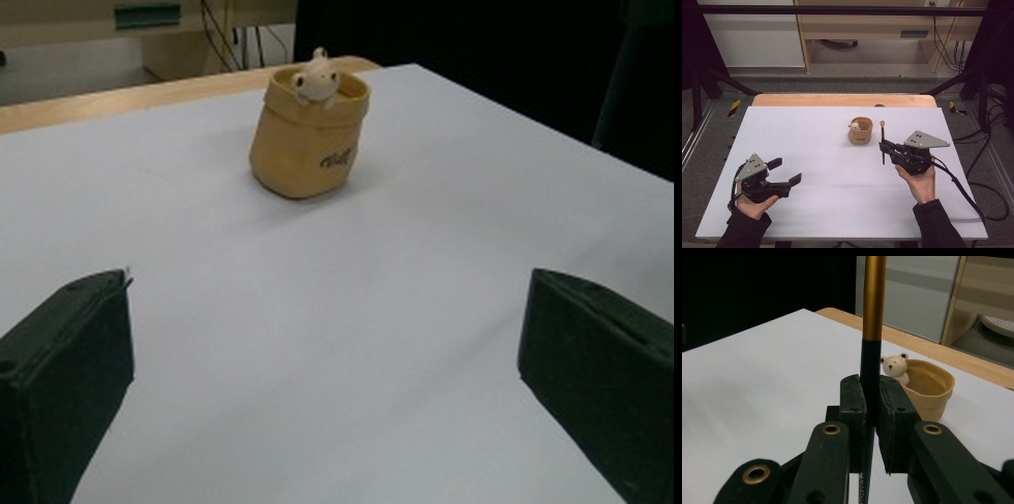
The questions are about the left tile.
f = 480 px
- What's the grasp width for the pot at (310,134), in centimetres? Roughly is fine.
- 7 centimetres
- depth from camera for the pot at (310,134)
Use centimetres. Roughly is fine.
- 33 centimetres
